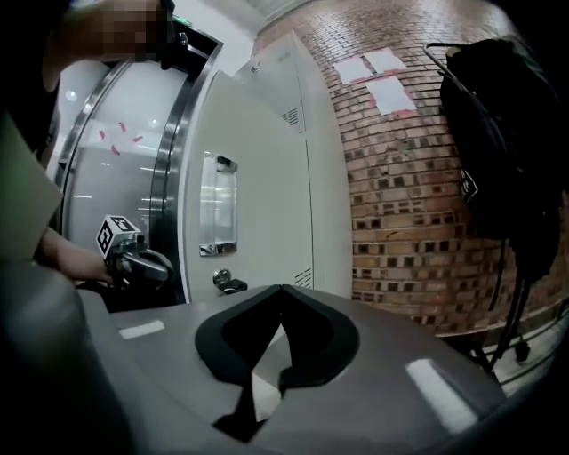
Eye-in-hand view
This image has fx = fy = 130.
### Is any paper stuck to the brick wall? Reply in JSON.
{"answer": "yes"}

### What's the camera depth reading for the surface at (410,230), in cm?
57.0 cm

### When you look at this photo, can you tell me which of the two, the surface at (308,127) or the surface at (384,280), is positioned farther away from the camera that took it?
The surface at (384,280)

### What distance is the brick wall at pixel (400,179) from the camera at, in cm?
59.7 cm

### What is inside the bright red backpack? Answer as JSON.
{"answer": null, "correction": "The backpack is black, not bright red, and its contents can't be seen."}

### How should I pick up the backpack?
Grip it firmly by a strap or its top handle and lift it steadily, keeping the dangling straps from snagging.

